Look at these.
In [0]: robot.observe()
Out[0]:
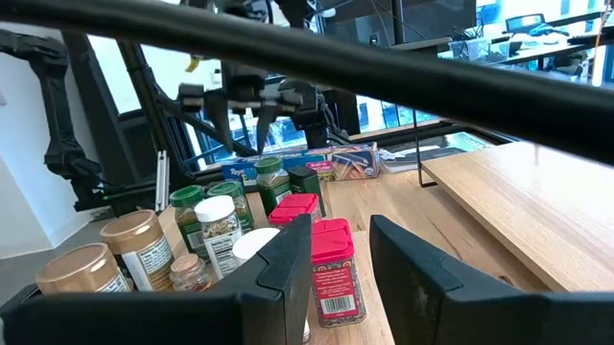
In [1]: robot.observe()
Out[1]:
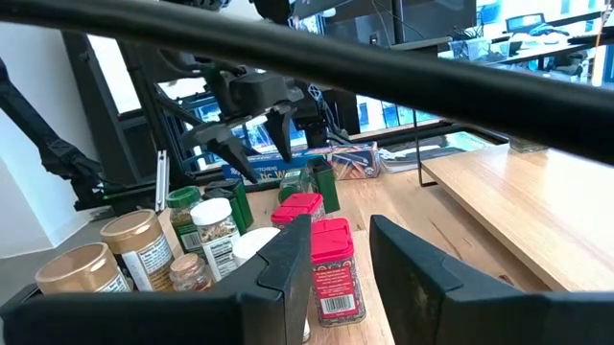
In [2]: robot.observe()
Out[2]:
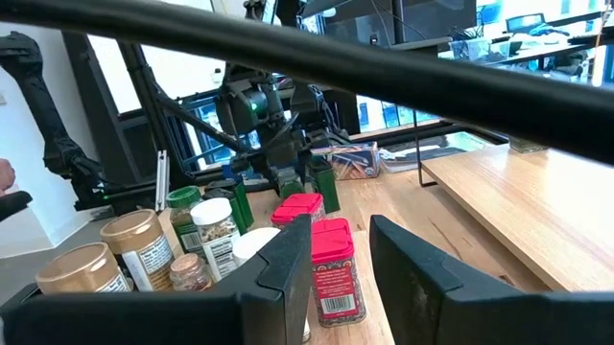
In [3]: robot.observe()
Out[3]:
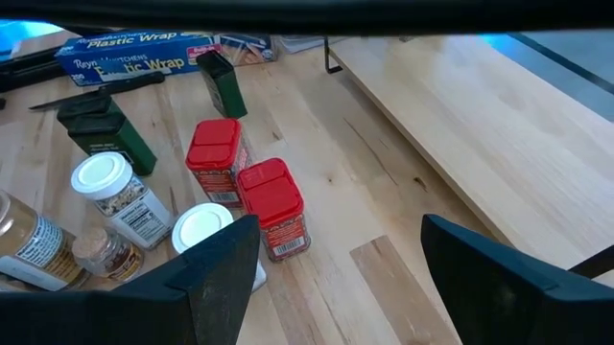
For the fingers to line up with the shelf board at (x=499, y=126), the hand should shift 0.197 metres to the right.
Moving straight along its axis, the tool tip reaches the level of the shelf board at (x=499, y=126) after 0.248 metres.
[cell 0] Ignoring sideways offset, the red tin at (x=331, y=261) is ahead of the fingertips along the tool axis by 0.129 metres.
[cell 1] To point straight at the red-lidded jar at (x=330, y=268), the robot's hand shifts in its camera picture down.
